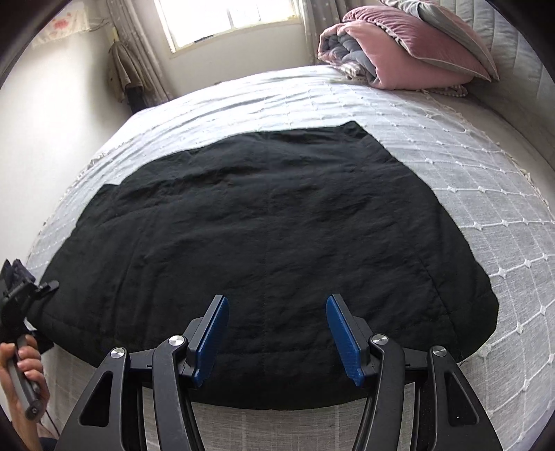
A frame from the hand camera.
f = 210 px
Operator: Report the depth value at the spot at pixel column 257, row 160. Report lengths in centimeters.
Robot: 27.8 centimeters
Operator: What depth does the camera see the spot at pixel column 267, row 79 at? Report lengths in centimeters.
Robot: 82.9 centimeters
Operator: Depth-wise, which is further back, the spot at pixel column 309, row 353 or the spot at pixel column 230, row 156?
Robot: the spot at pixel column 230, row 156
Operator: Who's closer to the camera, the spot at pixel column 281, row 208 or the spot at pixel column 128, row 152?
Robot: the spot at pixel column 281, row 208
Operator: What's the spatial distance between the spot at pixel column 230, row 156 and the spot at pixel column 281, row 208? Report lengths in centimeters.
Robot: 14.0 centimeters
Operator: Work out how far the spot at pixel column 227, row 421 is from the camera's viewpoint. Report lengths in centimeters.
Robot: 12.2 centimeters
